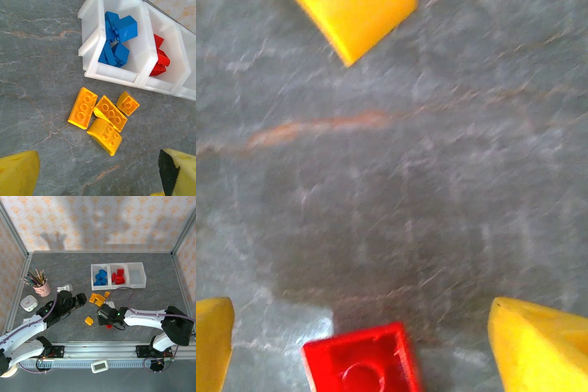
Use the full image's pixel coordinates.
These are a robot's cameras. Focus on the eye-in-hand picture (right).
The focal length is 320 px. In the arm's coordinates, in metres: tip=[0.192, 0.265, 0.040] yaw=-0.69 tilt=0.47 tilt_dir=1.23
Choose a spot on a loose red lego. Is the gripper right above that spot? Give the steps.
Loose red lego: pixel (362, 363)
Going straight down, the gripper lands at: (374, 287)
Offset right in the picture ≈ -0.002 m
Offset up in the picture ≈ -0.018 m
Picture right, in the arm's axes = (cos(yaw), sin(yaw)) = (cos(-0.69), sin(-0.69)) = (0.771, -0.637)
Picture up, in the arm's axes = (-sin(yaw), cos(yaw)) = (0.637, 0.771)
Move = offset right × picture right + offset up × picture up = -0.002 × (0.771, -0.637) + (-0.018) × (0.637, 0.771) = (-0.013, -0.013) m
Target = tip + move = (0.192, 0.265) + (-0.013, -0.013) = (0.179, 0.252) m
Length of the move = √((-0.013)² + (-0.013)²) = 0.018 m
Lined up (within 0.02 m)? 0.018 < 0.02, so yes
